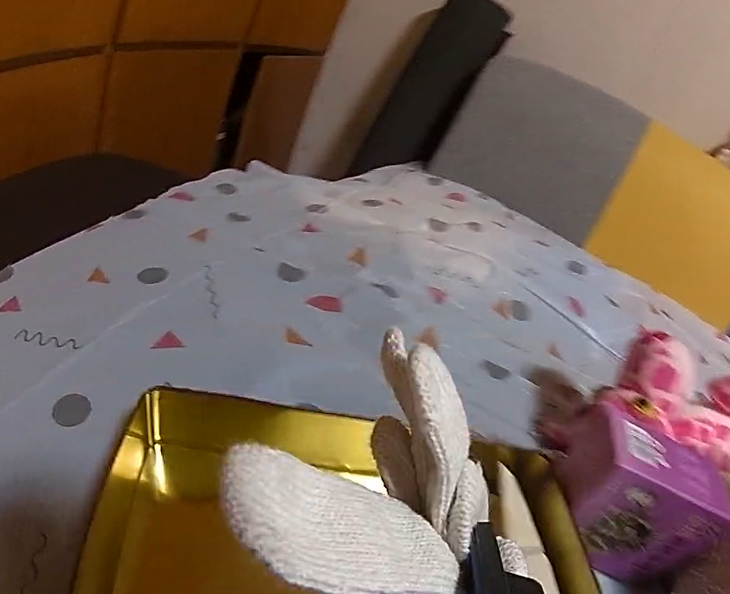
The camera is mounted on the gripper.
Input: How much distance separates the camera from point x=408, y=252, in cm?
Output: 60.6 cm
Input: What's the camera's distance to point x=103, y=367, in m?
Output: 0.337 m
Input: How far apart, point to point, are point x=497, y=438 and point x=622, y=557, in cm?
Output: 14.6 cm
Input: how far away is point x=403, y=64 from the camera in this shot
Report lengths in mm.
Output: 1272 mm
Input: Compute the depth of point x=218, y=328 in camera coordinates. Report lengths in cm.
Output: 40.8 cm
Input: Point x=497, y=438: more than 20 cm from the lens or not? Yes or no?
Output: Yes
